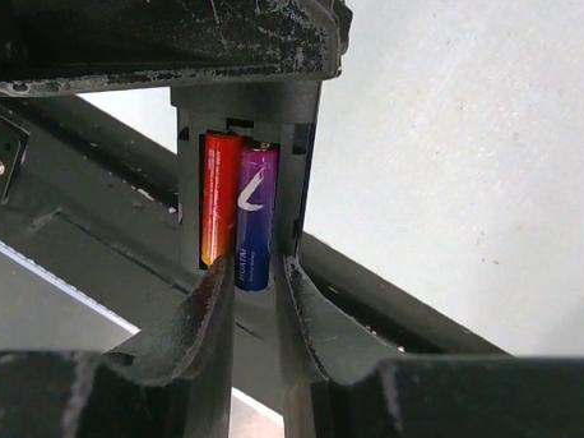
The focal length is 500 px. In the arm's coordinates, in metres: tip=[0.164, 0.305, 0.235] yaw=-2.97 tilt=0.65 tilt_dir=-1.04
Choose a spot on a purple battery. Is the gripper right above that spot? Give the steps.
Purple battery: pixel (260, 157)
Spot straight below the gripper: (255, 262)
Gap right in the image: about 0.005 m
Gap up in the image: about 0.034 m
Image right, in the arm's axes = (cos(yaw), sin(yaw)) = (cos(-2.97), sin(-2.97)) = (-0.985, -0.171)
Image up, in the arm's axes = (-sin(yaw), cos(yaw)) = (0.171, -0.985)
Move = gap right * image right + gap up * image up = 0.005 * (-0.985, -0.171) + 0.034 * (0.171, -0.985) = (0.001, -0.034) m
Target = tip + move = (0.164, 0.305) + (0.001, -0.034) = (0.165, 0.271) m
Distance to move = sqrt(0.001^2 + (-0.034)^2) = 0.034 m
Lined up (within 0.02 m)? 0.034 >= 0.02, so no
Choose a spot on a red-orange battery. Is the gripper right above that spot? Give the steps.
Red-orange battery: pixel (223, 148)
Spot straight below the gripper: (255, 262)
Gap right in the image: about -0.005 m
Gap up in the image: about 0.036 m
Image right, in the arm's axes = (cos(yaw), sin(yaw)) = (cos(-2.97), sin(-2.97)) = (-0.985, -0.171)
Image up, in the arm's axes = (-sin(yaw), cos(yaw)) = (0.171, -0.985)
Move = gap right * image right + gap up * image up = -0.005 * (-0.985, -0.171) + 0.036 * (0.171, -0.985) = (0.011, -0.035) m
Target = tip + move = (0.164, 0.305) + (0.011, -0.035) = (0.175, 0.270) m
Distance to move = sqrt(0.011^2 + (-0.035)^2) = 0.037 m
Lined up (within 0.02 m)? 0.037 >= 0.02, so no
